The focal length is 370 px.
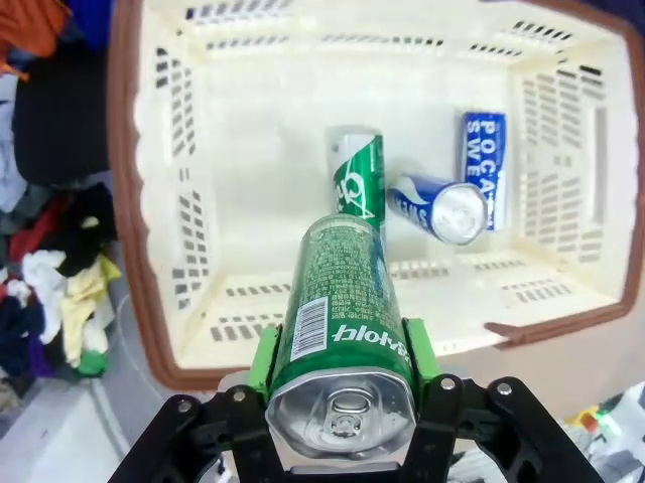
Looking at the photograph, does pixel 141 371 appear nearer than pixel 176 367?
No

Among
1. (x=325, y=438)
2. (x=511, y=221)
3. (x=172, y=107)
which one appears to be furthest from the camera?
(x=511, y=221)

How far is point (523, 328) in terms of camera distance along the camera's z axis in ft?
0.76

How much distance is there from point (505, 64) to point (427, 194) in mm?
241

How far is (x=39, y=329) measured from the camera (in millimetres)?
1019

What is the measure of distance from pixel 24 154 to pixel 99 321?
672 millimetres

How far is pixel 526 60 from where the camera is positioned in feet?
1.10

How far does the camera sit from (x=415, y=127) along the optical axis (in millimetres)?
385

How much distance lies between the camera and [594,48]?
0.753 ft

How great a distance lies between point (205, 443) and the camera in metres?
0.10

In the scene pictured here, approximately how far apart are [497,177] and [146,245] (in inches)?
13.36

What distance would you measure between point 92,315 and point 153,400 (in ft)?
1.89

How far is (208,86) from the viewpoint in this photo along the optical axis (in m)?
0.35

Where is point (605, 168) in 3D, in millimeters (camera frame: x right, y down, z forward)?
(256, -72, 258)

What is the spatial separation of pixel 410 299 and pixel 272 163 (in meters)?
0.20

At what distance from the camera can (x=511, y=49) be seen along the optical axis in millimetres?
309

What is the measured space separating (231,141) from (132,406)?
1.61 metres

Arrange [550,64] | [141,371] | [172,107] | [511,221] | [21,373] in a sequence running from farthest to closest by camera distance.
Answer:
[141,371] → [21,373] → [511,221] → [550,64] → [172,107]

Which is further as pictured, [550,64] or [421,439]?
[550,64]

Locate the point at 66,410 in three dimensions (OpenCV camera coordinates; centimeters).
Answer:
(-111.6, 70.1, 117.6)

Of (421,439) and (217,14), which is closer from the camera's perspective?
(421,439)

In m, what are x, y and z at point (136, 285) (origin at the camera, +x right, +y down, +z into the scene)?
(-0.106, 0.021, 0.186)

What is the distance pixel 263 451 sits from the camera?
0.264 feet
